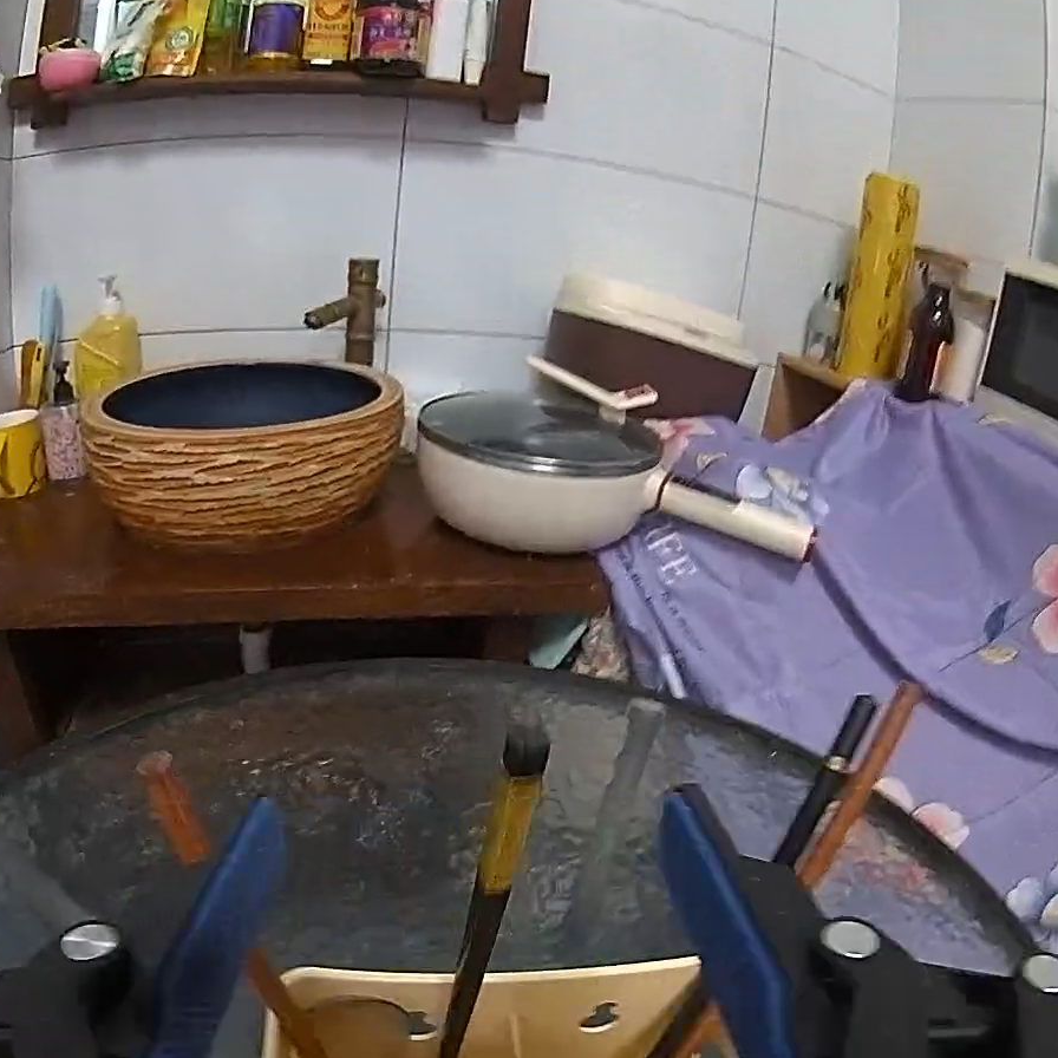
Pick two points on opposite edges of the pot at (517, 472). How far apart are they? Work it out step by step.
Real span ≈ 37.3 cm
Edge pixels: (418, 458), (760, 507)
Span in the image = √((760 − 418)² + (507 − 458)²) = 345 px
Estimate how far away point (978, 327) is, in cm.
82.1
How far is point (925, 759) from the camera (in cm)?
64.6
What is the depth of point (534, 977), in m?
0.195
